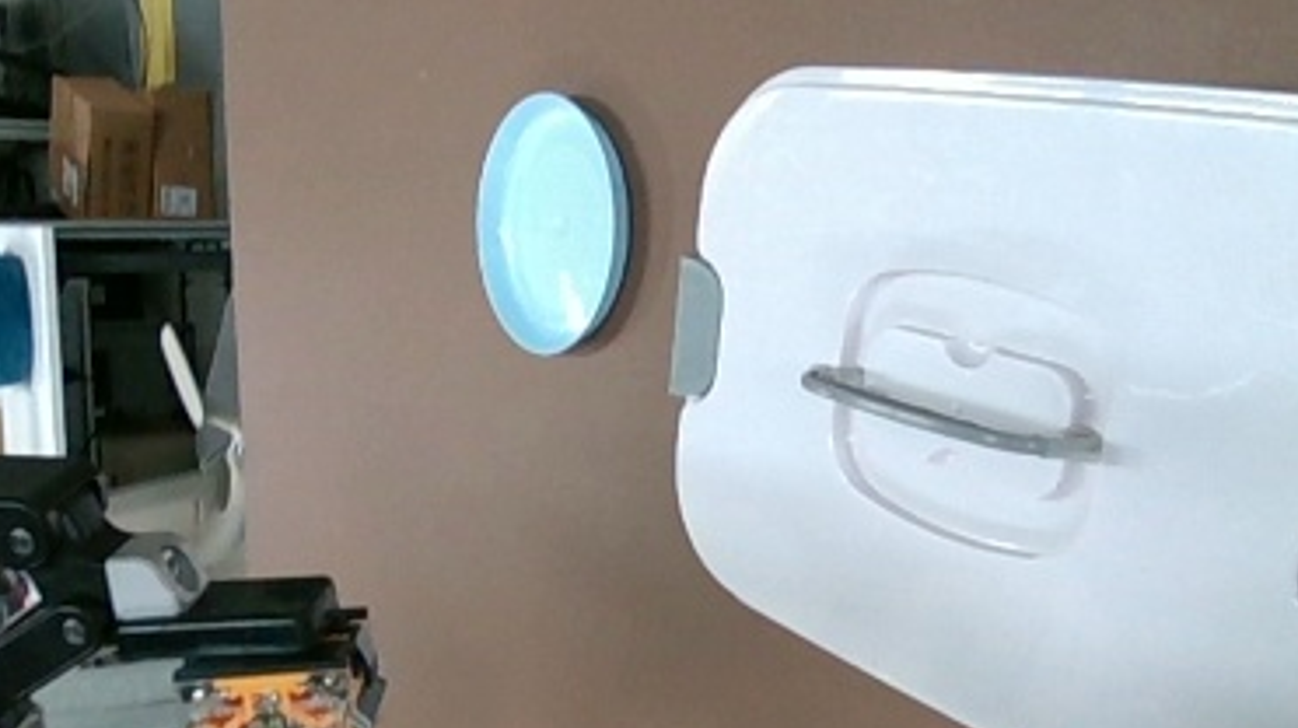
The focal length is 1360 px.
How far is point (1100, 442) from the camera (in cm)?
45.2
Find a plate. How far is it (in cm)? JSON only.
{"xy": [554, 180], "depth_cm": 96.9}
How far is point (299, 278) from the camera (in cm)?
141.2
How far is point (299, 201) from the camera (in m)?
1.394
